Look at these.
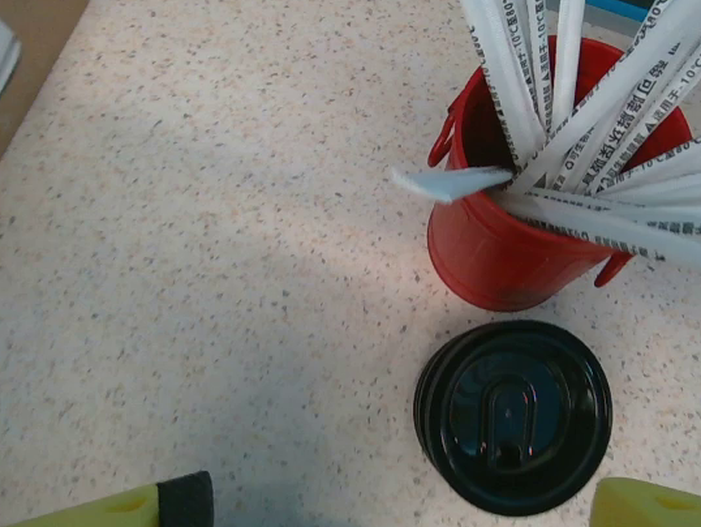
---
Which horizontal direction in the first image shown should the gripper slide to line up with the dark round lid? right
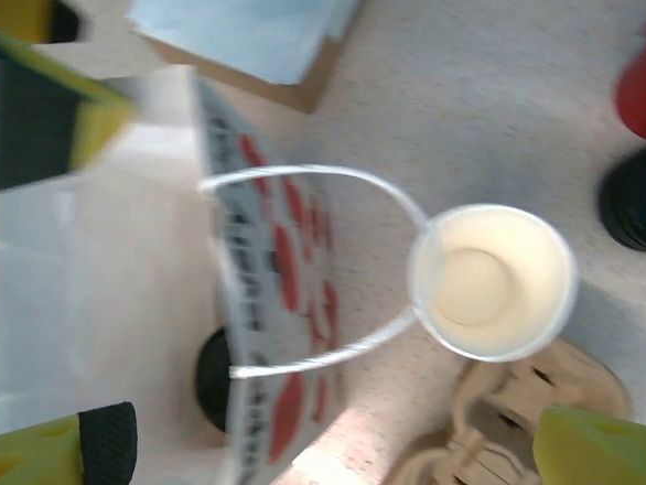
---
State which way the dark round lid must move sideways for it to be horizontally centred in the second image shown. right
